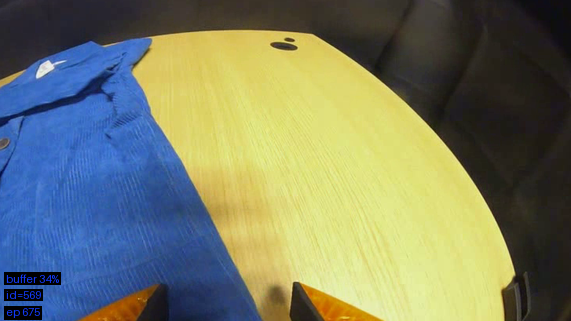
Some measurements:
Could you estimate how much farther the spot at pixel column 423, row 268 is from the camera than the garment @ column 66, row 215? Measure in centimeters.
4.2 centimeters

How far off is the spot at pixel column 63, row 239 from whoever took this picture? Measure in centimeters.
12.0 centimeters

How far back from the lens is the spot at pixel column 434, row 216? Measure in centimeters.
22.0 centimeters

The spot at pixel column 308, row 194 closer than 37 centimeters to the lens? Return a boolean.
true

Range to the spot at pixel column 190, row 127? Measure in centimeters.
24.4 centimeters

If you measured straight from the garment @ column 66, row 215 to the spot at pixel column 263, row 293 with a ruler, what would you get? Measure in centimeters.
16.4 centimeters

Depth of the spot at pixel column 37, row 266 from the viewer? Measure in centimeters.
9.5 centimeters

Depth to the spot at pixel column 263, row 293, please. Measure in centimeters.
13.9 centimeters

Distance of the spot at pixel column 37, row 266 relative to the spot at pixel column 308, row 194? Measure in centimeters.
22.6 centimeters

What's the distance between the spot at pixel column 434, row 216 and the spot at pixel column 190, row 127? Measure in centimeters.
27.1 centimeters

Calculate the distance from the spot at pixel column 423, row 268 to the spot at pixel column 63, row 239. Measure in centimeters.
29.2 centimeters

